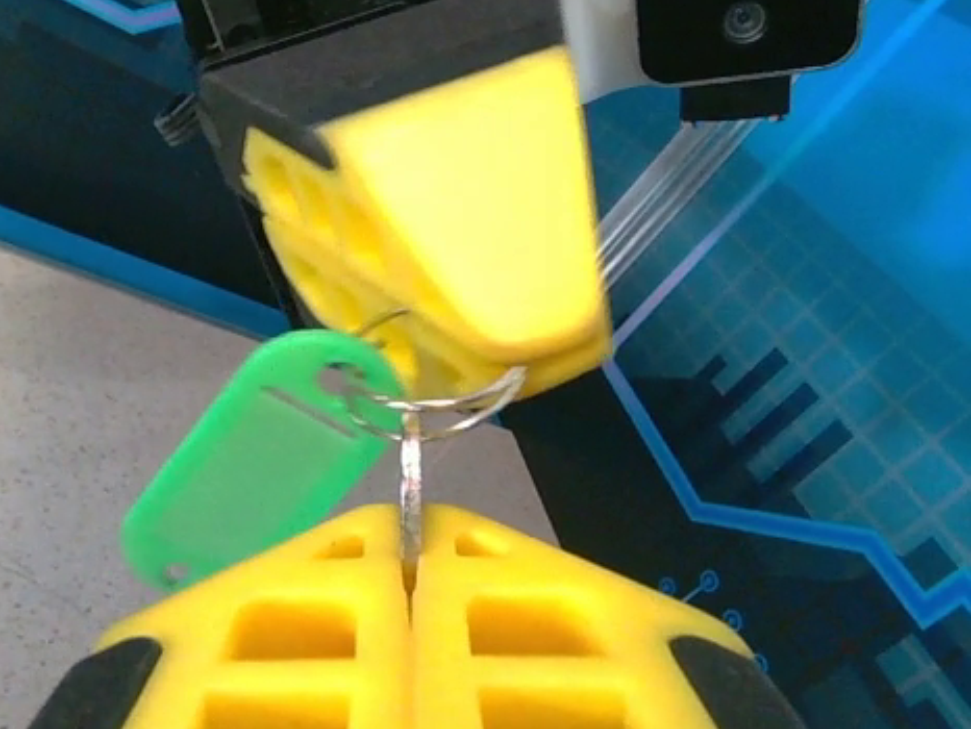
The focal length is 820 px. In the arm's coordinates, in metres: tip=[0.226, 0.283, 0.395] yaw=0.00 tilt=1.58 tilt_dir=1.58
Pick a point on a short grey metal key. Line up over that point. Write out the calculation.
Short grey metal key: at (411, 484)
Going straight down, the gripper lands: below the image
Gap right in the image ≈ -0.006 m
Gap up in the image ≈ -0.001 m
Image right, in the arm's axes = (cos(yaw), sin(yaw)) = (cos(0.00), sin(0.00)) = (1.000, 0.000)
Image up, in the arm's axes = (-sin(yaw), cos(yaw)) = (0.000, 1.000)
Move = gap right · image right + gap up · image up = -0.006 · (1.000, 0.000) + (-0.001) · (0.000, 1.000) = (-0.006, -0.001) m
New position = tip + move = (0.226, 0.283) + (-0.006, -0.001) = (0.220, 0.282) m
Distance to move = √((-0.006)² + (-0.001)²) = 0.006 m
Lined up already (within 0.02 m)? 0.006 < 0.02, so yes
